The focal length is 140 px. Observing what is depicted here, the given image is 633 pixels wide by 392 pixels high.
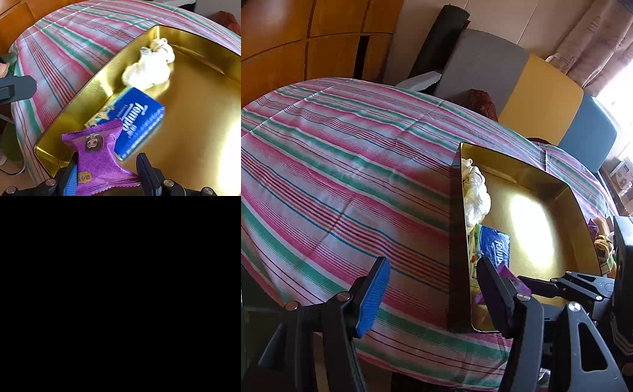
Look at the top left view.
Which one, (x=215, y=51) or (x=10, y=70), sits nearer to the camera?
(x=215, y=51)

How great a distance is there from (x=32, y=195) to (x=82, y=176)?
41 millimetres

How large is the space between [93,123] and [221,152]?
0.16 m

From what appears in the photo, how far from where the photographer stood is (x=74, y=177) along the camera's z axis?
80 millimetres

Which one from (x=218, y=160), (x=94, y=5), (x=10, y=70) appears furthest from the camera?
(x=94, y=5)

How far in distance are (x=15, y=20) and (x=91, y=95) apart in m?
0.75

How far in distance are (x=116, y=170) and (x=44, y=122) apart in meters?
0.15

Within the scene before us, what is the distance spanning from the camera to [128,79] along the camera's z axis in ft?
0.59

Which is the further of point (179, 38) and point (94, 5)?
point (94, 5)

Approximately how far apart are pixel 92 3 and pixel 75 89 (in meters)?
0.55

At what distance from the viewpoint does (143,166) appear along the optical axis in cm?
9.2

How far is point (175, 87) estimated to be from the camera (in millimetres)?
195

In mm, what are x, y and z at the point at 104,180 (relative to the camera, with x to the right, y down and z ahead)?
(-11, 59, 87)

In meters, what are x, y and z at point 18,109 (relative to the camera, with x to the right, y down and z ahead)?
(-0.188, 0.015, 0.207)

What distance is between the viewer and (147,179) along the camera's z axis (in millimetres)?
78

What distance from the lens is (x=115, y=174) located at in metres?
0.09

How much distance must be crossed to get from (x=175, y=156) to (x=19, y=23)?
855 millimetres

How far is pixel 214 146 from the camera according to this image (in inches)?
5.41

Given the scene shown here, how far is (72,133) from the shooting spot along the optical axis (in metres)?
0.11

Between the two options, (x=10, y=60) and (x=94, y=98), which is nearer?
(x=94, y=98)

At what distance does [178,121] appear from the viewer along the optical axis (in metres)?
0.16

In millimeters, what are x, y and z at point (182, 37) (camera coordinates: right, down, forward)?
(111, -112, 215)

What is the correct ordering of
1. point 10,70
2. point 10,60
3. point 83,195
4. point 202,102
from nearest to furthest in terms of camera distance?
point 83,195, point 202,102, point 10,70, point 10,60
